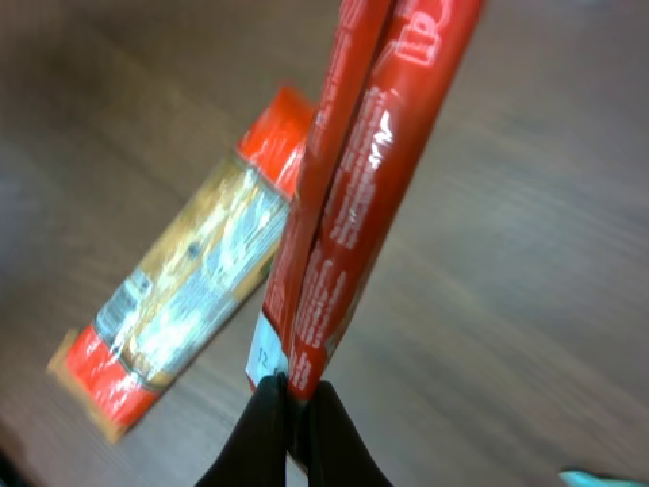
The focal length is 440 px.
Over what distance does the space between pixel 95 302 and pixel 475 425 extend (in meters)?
0.324

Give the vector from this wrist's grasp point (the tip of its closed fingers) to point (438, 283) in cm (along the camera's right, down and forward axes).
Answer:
(8.7, -0.6, 22.5)

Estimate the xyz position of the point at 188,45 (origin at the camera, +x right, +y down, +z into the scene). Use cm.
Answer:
(-11.8, -17.2, 37.2)

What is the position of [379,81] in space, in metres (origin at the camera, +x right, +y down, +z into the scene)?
(0.008, -0.024, 0.066)

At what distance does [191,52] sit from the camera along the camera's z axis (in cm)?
37.1

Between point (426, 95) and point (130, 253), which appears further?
point (130, 253)

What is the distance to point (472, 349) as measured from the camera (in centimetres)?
31.3

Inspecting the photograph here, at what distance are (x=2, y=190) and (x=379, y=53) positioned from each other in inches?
18.37

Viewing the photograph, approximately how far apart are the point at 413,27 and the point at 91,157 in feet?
1.302

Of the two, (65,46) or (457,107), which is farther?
(65,46)

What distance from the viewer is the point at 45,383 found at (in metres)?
0.383

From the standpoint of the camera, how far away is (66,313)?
38.3 centimetres

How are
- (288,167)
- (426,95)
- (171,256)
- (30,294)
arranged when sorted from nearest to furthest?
(426,95)
(288,167)
(171,256)
(30,294)

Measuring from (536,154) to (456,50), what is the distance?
28.2 cm

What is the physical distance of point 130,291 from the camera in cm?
34.0

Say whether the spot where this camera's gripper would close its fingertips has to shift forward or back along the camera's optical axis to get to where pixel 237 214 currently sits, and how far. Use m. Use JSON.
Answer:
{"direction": "forward", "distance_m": 0.223}

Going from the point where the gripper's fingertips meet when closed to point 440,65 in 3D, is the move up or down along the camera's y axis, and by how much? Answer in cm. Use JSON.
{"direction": "up", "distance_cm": 6.0}

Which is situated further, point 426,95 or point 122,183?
point 122,183

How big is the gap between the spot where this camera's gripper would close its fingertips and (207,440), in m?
0.297

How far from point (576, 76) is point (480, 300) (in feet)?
0.552

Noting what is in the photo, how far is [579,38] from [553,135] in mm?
70

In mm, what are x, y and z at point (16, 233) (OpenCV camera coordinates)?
(-293, -10, 399)

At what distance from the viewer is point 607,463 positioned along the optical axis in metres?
0.292

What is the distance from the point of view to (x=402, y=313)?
0.324m

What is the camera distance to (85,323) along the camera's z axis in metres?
0.378

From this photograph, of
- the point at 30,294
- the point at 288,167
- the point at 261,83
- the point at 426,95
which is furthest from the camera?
the point at 30,294

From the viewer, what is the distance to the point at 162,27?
37.8 cm
